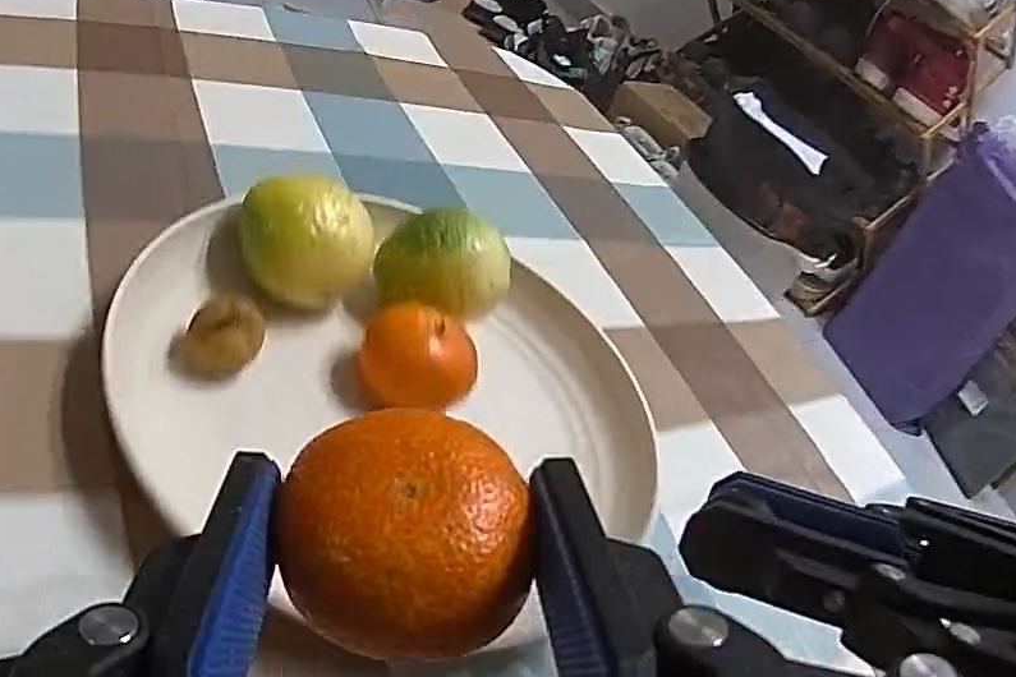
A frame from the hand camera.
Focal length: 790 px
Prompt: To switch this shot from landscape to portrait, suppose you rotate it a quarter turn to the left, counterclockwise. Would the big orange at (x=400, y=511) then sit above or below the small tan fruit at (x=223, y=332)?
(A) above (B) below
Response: (A) above

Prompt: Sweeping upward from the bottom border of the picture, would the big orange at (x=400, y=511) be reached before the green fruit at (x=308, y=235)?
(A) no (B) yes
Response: (B) yes

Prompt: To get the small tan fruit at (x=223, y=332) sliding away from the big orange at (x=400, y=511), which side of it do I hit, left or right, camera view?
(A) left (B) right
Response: (B) right

